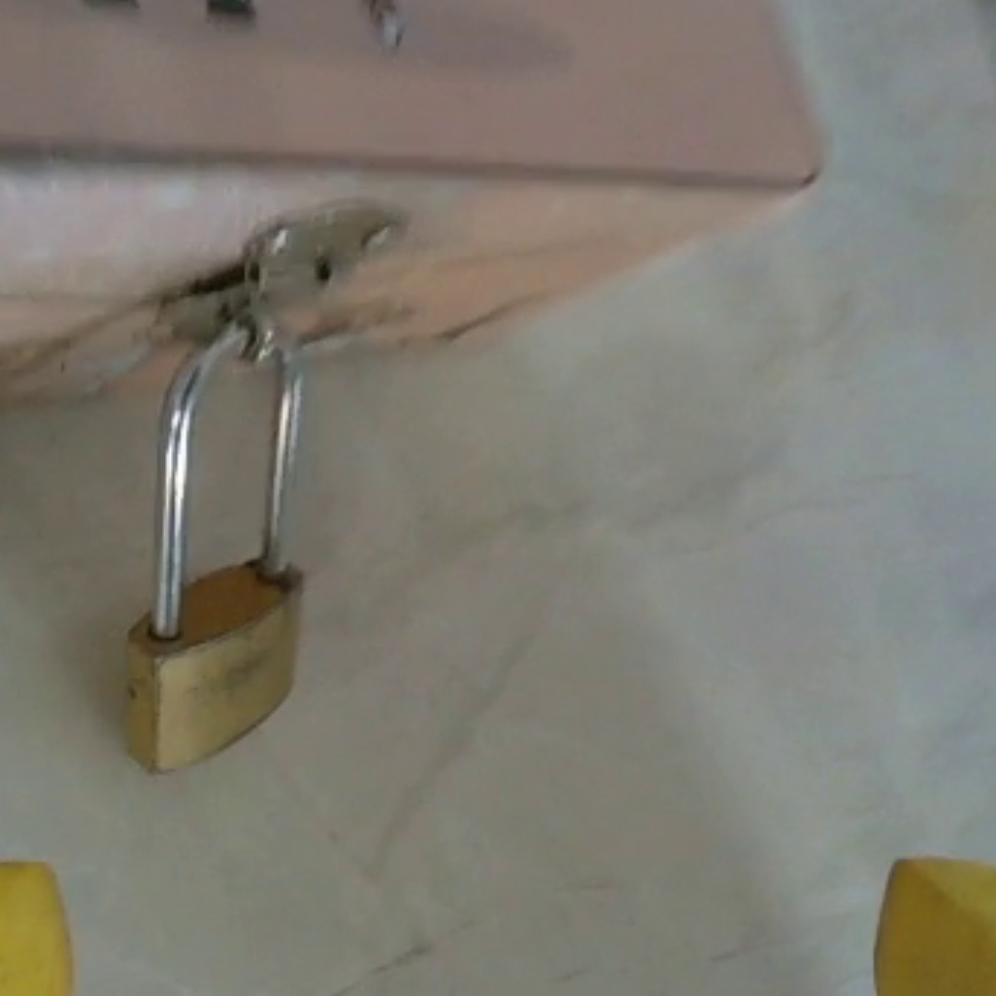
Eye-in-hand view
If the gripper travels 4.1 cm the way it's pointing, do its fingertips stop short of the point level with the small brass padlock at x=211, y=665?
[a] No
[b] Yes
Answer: [b] Yes
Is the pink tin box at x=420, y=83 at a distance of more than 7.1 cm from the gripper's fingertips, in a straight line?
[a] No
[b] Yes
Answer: [b] Yes
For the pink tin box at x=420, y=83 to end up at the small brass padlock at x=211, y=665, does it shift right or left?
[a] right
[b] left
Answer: [b] left
